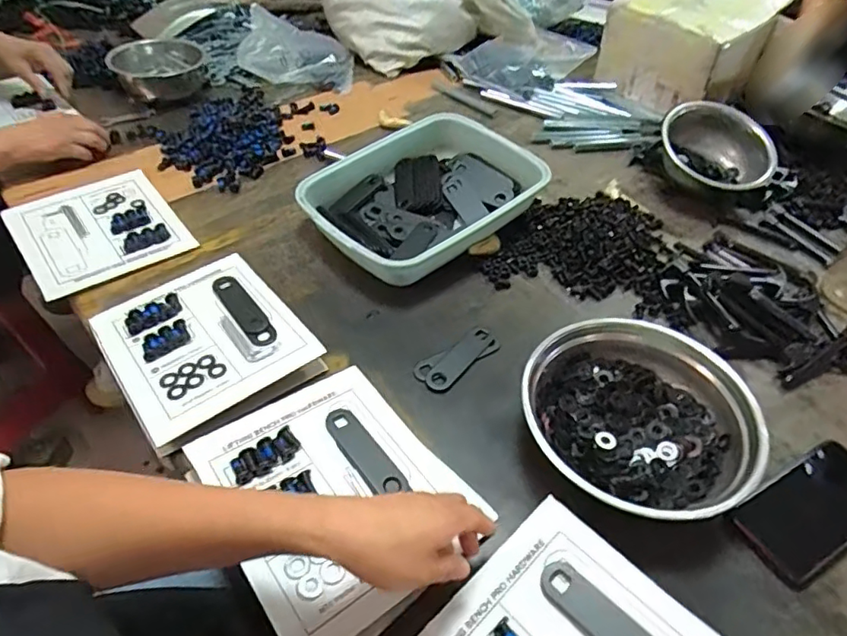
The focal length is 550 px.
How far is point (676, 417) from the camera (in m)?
0.510
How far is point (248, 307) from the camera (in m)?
0.636
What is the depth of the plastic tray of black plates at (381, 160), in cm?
78.8
